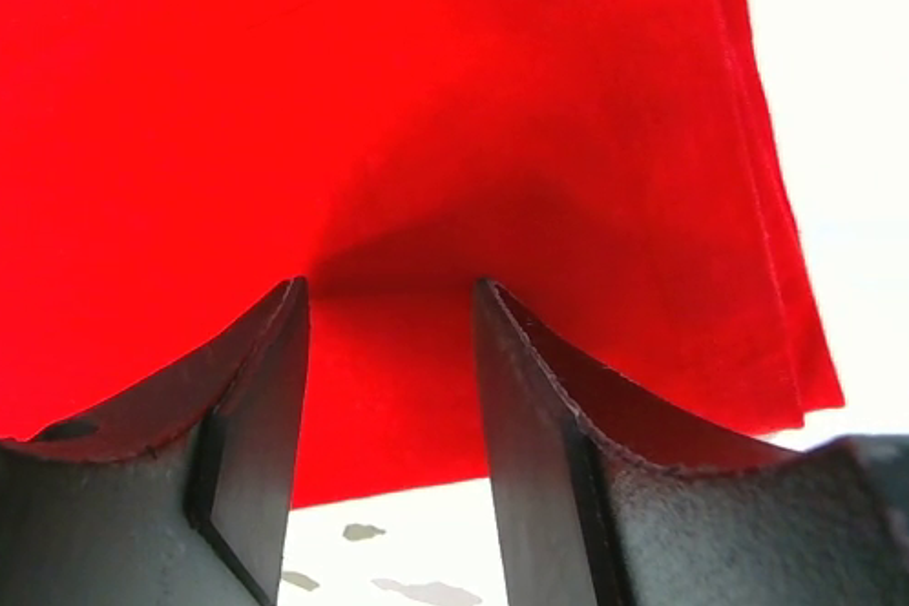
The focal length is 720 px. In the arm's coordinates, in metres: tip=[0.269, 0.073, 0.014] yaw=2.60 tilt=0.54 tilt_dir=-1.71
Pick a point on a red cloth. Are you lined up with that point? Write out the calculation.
Red cloth: pixel (165, 41)
Where the gripper would land: (399, 278)
Offset right in the image: about -0.048 m
Offset up in the image: about 0.051 m
Image right, in the arm's axes = (cos(yaw), sin(yaw)) = (cos(2.60), sin(2.60)) = (-0.857, 0.516)
Image up, in the arm's axes = (-sin(yaw), cos(yaw)) = (-0.516, -0.857)
Move = offset right * image right + offset up * image up = -0.048 * (-0.857, 0.516) + 0.051 * (-0.516, -0.857) = (0.015, -0.068) m
Goal = tip + move = (0.269, 0.073) + (0.015, -0.068) = (0.284, 0.005) m
Length of the move = sqrt(0.015^2 + (-0.068)^2) = 0.070 m
Lined up (within 0.02 m)? 0.070 >= 0.02, so no
